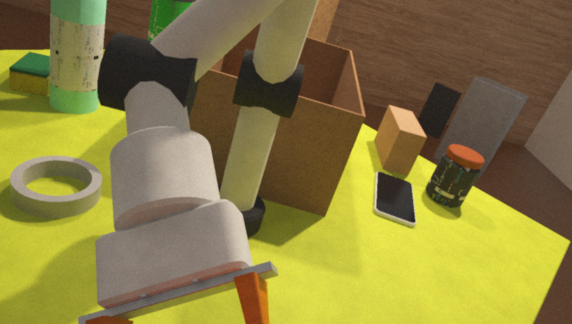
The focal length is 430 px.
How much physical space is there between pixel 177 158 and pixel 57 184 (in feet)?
1.110

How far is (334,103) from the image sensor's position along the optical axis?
0.892 meters

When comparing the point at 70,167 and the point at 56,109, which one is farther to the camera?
the point at 56,109

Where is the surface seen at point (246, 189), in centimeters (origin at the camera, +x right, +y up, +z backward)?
(-4.9, -3.4, -52.8)

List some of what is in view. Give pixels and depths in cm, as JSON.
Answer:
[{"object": "jar", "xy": [454, 176], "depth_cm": 75.7}, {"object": "phone", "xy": [394, 199], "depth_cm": 74.0}, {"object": "sponge", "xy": [31, 74], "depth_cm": 70.4}]

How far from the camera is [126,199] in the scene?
274 mm

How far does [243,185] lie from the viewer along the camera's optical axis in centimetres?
52.3

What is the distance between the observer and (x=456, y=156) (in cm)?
75.0

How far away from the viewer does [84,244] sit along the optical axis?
18.55 inches

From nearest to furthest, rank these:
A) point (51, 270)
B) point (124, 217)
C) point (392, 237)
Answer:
1. point (124, 217)
2. point (51, 270)
3. point (392, 237)

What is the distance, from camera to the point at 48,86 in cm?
72.6

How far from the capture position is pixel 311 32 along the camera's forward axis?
2.444 metres

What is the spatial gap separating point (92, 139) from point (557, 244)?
82.2 cm

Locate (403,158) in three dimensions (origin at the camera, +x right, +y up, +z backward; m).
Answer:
(0.230, 0.008, -0.839)

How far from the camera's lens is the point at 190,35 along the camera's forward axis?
33.8 centimetres

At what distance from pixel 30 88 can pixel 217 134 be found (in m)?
0.361

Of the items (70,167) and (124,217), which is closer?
(124,217)

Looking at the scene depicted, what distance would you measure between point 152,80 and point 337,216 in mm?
405
